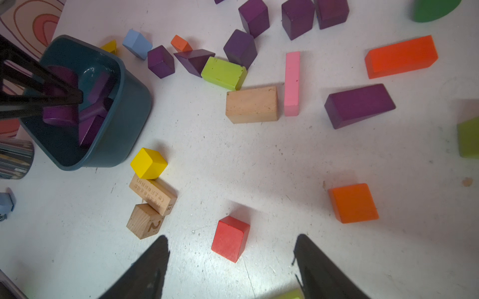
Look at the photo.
(1) If a scanner moves across this frame left to right, which of the red block at <232, 229> or the light blue block at <137, 44> gets scanned earlier?
Solution: the light blue block
(2) Compared with the purple cylinder at <59, 115>, does the light blue block at <137, 44> have more room between it and the photo's bottom edge?
Solution: yes
(3) From the camera's point of view, which way should the gripper move to get away from the purple cylinder at <59, 115>, right or left?
Solution: right
(4) Which edge of the image, left or right, should be trimmed inward to remove the red block at <232, 229> while keeping the light blue block at <137, 44>?
Solution: right
(5) First claim: the red block at <232, 229> is closer to the camera than the light blue block at <137, 44>. Second claim: the light blue block at <137, 44> is closer to the camera than the red block at <232, 229>. Which should be rejected, the second claim or the first claim?
Solution: the second claim
(6) Printing this photo line by line beginning at the top, would the red block at <232, 229> start printing later than the light blue block at <137, 44>?
Solution: yes
